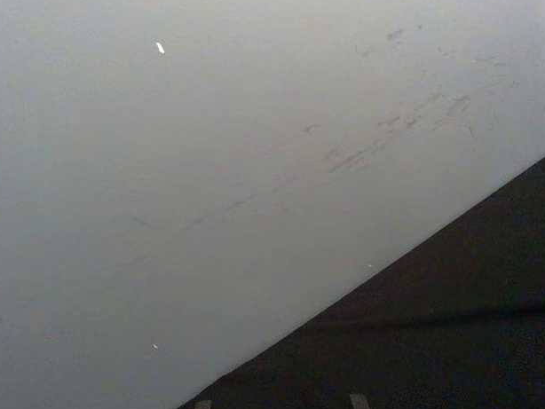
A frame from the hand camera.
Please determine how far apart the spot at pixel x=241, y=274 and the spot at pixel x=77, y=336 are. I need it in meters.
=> 0.167 meters
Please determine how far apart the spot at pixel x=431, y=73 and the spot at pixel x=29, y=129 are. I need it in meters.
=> 0.450 meters
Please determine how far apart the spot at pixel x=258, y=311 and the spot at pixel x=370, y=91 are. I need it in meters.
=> 0.286 meters
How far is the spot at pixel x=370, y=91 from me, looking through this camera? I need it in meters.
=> 0.412 meters
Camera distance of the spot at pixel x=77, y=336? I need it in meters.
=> 0.332 meters
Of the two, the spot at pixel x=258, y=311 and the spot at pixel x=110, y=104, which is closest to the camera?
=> the spot at pixel x=110, y=104
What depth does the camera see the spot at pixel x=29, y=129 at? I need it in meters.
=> 0.302 meters
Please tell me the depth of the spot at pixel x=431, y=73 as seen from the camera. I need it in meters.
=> 0.440 meters
